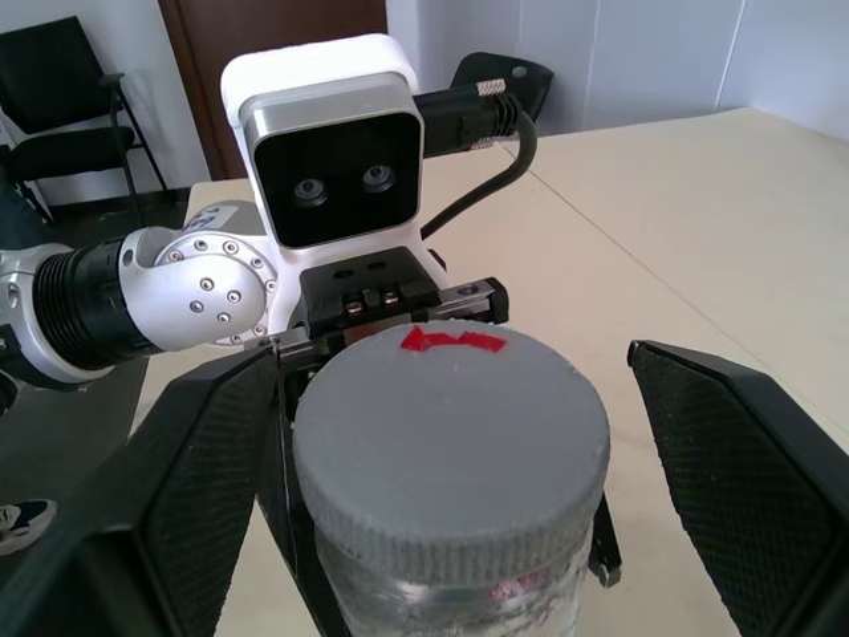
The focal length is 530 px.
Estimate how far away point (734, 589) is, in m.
0.071
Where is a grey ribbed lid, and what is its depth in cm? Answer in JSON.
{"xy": [450, 439], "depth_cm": 7.3}
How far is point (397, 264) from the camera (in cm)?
15.1
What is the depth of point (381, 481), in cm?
6.9
